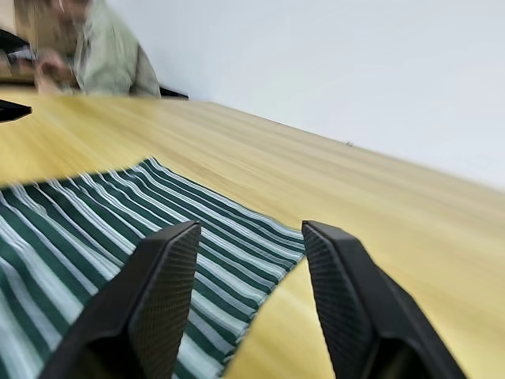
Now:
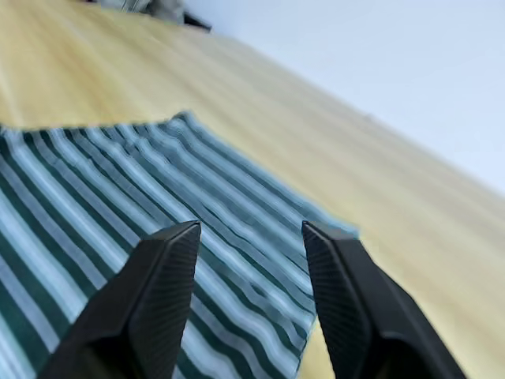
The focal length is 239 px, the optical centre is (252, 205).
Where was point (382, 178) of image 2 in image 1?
[374, 200]
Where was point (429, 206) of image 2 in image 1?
[432, 219]
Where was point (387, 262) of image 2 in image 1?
hidden
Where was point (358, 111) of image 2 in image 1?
[337, 140]
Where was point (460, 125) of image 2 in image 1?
[440, 133]
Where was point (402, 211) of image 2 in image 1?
[403, 230]
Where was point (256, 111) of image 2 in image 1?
[234, 159]
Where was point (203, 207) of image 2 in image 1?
hidden
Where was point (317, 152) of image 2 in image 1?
[301, 186]
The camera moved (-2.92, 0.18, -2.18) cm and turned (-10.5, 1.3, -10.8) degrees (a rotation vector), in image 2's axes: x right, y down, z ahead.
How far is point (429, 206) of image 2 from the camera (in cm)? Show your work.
Match in image 1: (432, 219)
Lens distortion: small
Without the rotation = (432, 219) rotated by (10.5, -1.3, 10.8) degrees = (421, 208)
Parallax in x = 421 - 429 = -8 px, too small to triangulate
Depth ≈ 39.2 cm
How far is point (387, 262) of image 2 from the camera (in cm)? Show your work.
Match in image 1: hidden, so can't triangulate
Depth ≈ 25.9 cm
